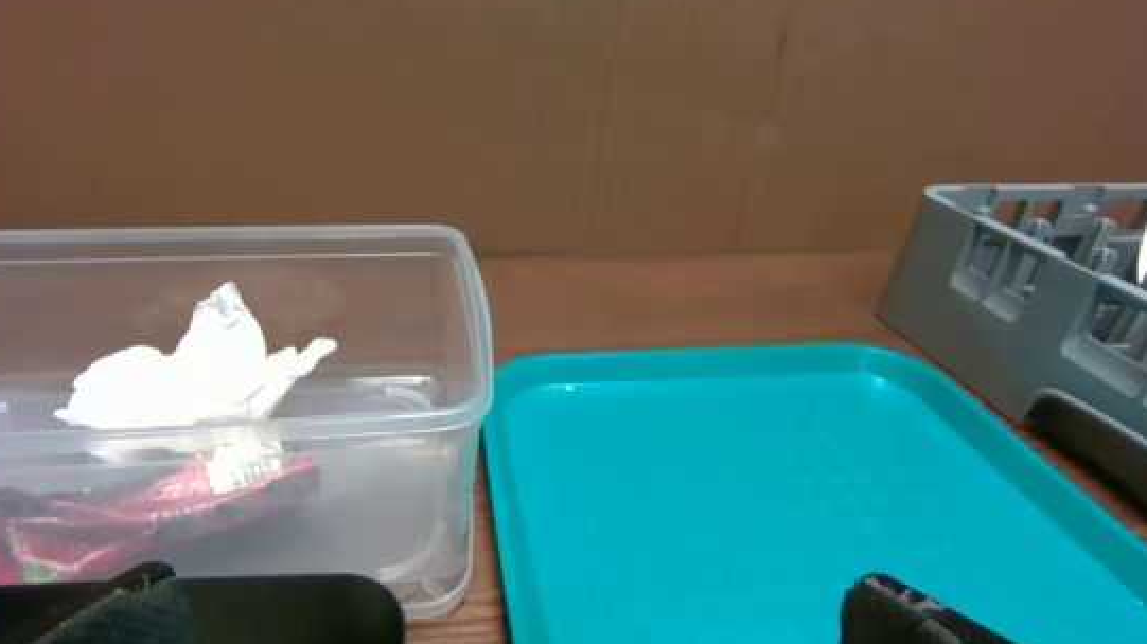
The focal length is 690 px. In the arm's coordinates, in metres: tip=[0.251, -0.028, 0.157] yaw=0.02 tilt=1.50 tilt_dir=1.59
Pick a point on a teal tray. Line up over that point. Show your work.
Teal tray: at (724, 479)
Spot straight below the gripper: below the picture
Gap right in the picture ≈ 0.121 m
Gap up in the picture ≈ 0.225 m
Picture right, in the arm's axes = (cos(yaw), sin(yaw)) = (cos(0.02), sin(0.02)) = (1.000, 0.020)
Picture up, in the arm's axes = (-sin(yaw), cos(yaw)) = (-0.020, 1.000)
Move = gap right · picture right + gap up · picture up = 0.121 · (1.000, 0.020) + 0.225 · (-0.020, 1.000) = (0.116, 0.227) m
Target = tip + move = (0.251, -0.028) + (0.116, 0.227) = (0.367, 0.199) m
Distance to move = √(0.116² + 0.227²) = 0.255 m
Lined up already (within 0.02 m)? 0.255 ≥ 0.02, so no
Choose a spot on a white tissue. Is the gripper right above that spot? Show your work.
White tissue: at (215, 380)
Spot straight below the gripper: below the picture
Gap right in the picture ≈ -0.146 m
Gap up in the picture ≈ 0.225 m
Picture right, in the arm's axes = (cos(yaw), sin(yaw)) = (cos(0.02), sin(0.02)) = (1.000, 0.020)
Picture up, in the arm's axes = (-sin(yaw), cos(yaw)) = (-0.020, 1.000)
Move = gap right · picture right + gap up · picture up = -0.146 · (1.000, 0.020) + 0.225 · (-0.020, 1.000) = (-0.150, 0.222) m
Target = tip + move = (0.251, -0.028) + (-0.150, 0.222) = (0.101, 0.194) m
Distance to move = √((-0.150)² + 0.222²) = 0.268 m
Lined up (within 0.02 m)? 0.268 ≥ 0.02, so no
